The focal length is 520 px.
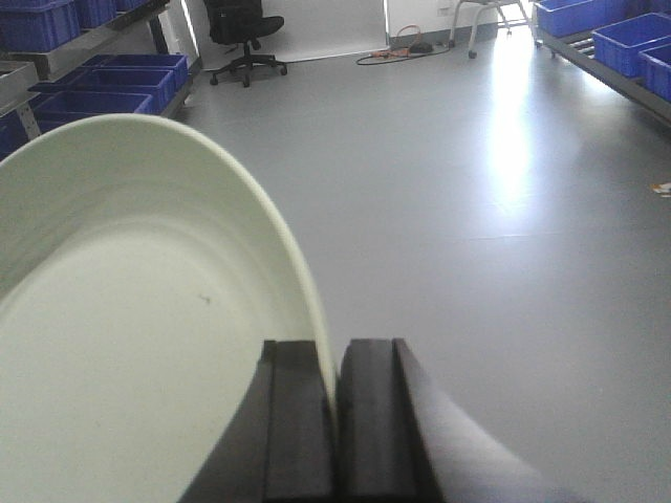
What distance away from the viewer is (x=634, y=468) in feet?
3.50

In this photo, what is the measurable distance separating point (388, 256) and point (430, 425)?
178.1cm

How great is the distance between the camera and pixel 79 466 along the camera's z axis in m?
0.19

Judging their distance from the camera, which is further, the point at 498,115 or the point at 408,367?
the point at 498,115

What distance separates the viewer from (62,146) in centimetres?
18.6

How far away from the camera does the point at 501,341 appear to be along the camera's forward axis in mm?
1428

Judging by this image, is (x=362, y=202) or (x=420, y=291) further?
(x=362, y=202)

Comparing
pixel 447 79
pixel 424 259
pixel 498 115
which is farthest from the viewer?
pixel 447 79

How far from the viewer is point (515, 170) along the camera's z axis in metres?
2.26

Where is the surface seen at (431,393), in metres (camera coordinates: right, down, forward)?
(0.017, 0.029, 0.094)

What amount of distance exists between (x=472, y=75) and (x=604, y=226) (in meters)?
2.00

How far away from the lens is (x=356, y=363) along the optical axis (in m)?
0.10

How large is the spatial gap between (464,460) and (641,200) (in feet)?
7.02

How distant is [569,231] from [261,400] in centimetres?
191.4

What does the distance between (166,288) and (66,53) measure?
224.9 cm

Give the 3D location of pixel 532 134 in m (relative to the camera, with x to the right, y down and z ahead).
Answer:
(0.960, -0.485, 2.551)

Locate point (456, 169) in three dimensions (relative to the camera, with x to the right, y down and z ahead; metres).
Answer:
(0.551, -0.294, 2.362)

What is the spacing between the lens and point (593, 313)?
4.801ft

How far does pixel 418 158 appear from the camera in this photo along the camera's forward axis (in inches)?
99.32

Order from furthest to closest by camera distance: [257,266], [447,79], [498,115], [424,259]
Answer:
[447,79] > [498,115] > [424,259] > [257,266]

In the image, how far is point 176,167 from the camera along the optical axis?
0.591 ft
